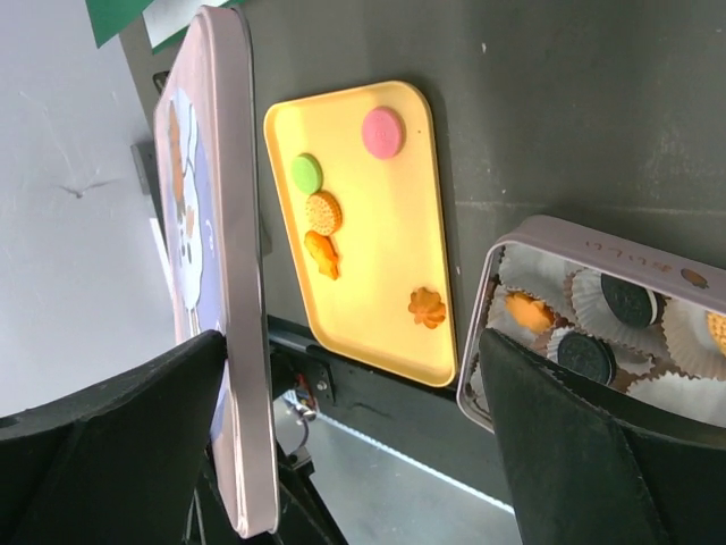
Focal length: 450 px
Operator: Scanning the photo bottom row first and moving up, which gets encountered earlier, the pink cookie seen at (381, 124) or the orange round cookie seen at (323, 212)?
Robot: The orange round cookie
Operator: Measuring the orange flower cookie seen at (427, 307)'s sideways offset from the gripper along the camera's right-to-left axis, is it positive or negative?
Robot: Negative
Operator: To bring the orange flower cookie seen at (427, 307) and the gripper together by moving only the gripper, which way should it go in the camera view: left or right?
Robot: Right
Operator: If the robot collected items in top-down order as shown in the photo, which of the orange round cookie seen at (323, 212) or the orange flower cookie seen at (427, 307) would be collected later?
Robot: The orange flower cookie
